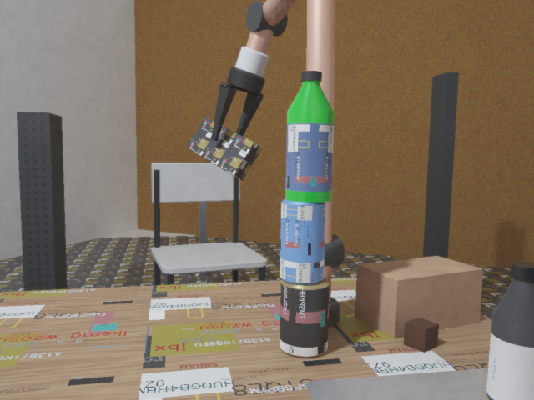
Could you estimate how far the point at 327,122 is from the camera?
2.165ft

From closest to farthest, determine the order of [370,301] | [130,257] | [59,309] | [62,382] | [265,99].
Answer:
[62,382] → [370,301] → [59,309] → [130,257] → [265,99]

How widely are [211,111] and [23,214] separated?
308.0 centimetres

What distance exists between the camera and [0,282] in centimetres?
311.9

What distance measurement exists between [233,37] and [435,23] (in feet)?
6.13

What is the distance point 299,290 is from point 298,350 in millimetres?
91

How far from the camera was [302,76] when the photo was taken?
2.207 ft

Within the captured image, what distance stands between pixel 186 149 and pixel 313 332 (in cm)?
435.4

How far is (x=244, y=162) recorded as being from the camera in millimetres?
1035

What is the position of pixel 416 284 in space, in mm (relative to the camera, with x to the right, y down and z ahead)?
(248, 140, 772)

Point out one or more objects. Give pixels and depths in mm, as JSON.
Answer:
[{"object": "can", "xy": [302, 242], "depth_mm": 668}]

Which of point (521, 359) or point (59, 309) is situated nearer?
point (521, 359)

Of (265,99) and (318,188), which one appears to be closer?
(318,188)

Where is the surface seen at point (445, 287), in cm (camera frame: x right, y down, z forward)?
(30.8, 15.0, 80.1)

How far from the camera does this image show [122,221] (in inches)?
196.97

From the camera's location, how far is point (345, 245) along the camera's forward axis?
427.0 cm

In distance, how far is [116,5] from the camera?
15.530 feet

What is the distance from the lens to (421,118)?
390.0cm
